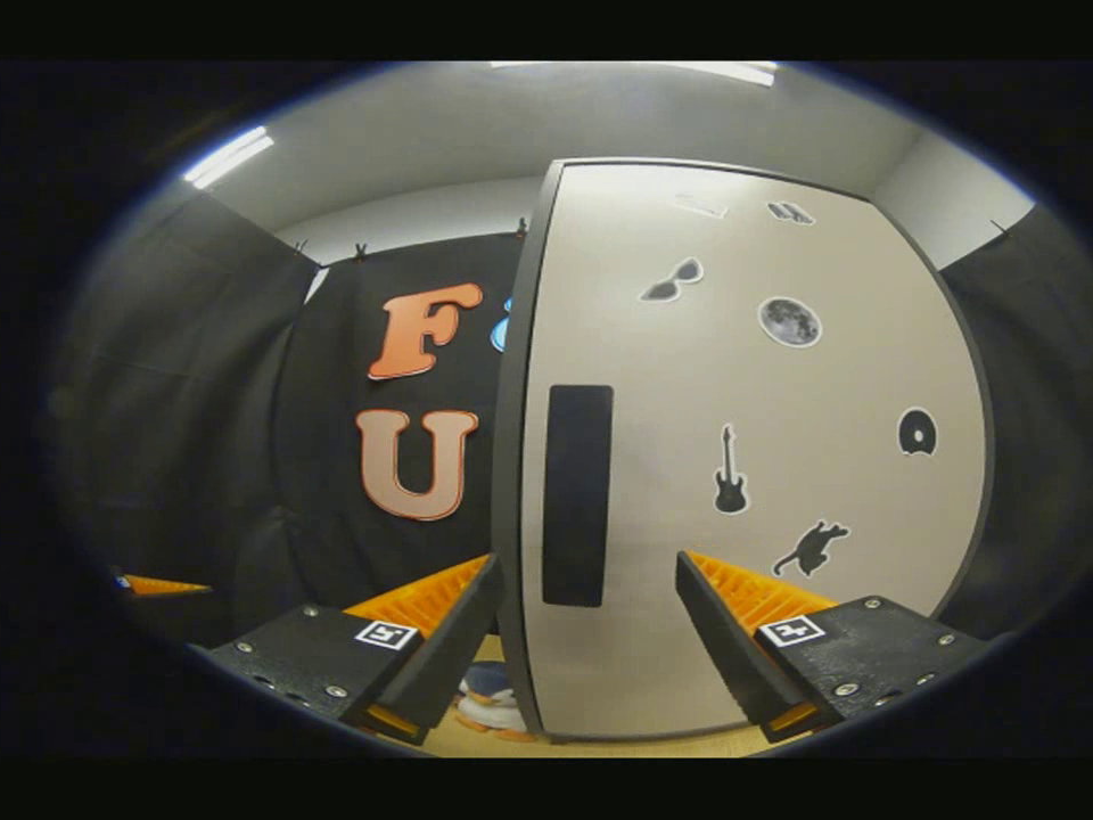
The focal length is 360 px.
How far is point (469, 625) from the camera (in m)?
0.095
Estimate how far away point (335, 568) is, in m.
0.674
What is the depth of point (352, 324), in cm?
77.5
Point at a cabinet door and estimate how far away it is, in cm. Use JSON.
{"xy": [755, 456], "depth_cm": 20.2}
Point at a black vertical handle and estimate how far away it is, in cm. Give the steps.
Location: (577, 495)
Edges: (543, 493), (607, 496)
Apparent span = √((607 − 543)² + (496 − 493)²) = 64 px
Physical span ≈ 3.8 cm
Depth = focal length × physical span ÷ apparent span = 360 × 3.8 ÷ 64 = 21.4 cm
